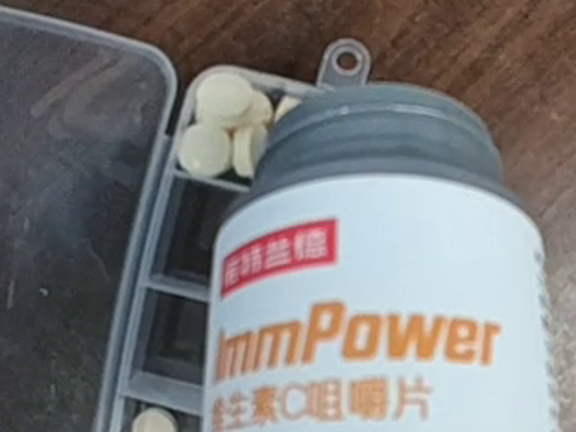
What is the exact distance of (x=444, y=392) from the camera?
0.063 meters

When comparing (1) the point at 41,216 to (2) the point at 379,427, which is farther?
(1) the point at 41,216

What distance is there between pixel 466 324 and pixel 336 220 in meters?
0.020

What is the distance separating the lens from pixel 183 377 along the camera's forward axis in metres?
0.151

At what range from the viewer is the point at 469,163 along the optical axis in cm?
8.6

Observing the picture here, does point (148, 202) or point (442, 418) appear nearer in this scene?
point (442, 418)

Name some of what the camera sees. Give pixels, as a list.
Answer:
- clear pill organizer (143, 335)

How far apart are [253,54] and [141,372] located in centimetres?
8.4

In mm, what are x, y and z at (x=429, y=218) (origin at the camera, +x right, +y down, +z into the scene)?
(17, 0, 73)

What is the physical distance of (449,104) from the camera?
0.092m

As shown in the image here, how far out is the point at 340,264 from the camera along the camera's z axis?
0.072m

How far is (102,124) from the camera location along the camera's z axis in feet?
0.505

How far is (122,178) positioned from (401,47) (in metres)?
0.077

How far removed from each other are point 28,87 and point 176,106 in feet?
0.135

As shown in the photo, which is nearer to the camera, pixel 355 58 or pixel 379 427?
pixel 379 427

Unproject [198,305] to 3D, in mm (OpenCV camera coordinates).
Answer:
(-22, 22, 151)

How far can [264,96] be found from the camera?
5.37 inches

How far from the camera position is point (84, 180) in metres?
0.154
